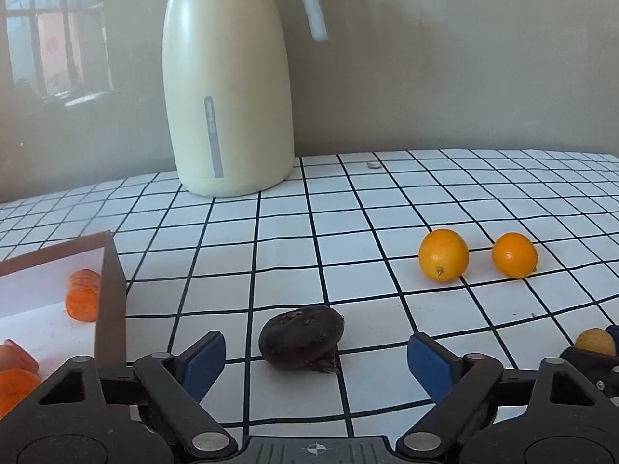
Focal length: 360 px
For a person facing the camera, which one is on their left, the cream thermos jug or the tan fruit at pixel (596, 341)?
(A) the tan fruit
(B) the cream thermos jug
(A)
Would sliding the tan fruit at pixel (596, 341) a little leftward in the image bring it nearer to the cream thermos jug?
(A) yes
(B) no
(A)
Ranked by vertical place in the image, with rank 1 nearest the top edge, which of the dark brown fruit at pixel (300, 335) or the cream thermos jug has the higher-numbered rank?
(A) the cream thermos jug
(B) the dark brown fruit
(B)
